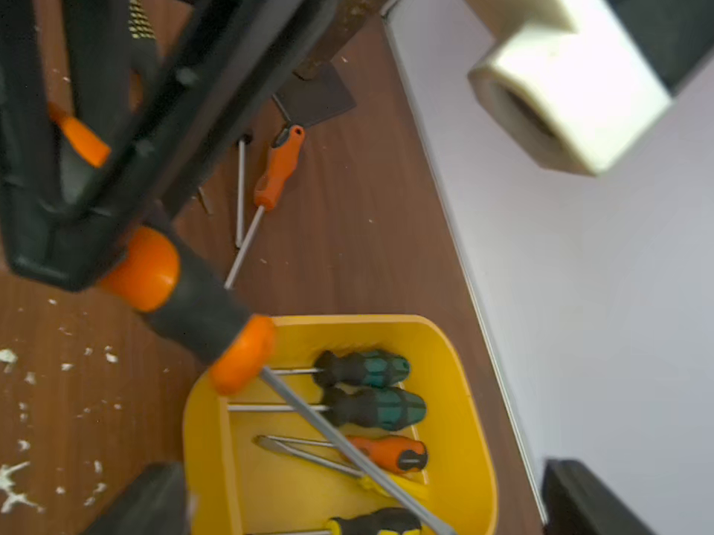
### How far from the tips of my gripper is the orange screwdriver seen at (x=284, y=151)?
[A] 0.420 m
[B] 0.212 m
A

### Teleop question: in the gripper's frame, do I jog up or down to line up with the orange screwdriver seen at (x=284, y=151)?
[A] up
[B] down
B

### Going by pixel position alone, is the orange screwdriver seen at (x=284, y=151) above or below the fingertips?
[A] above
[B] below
A

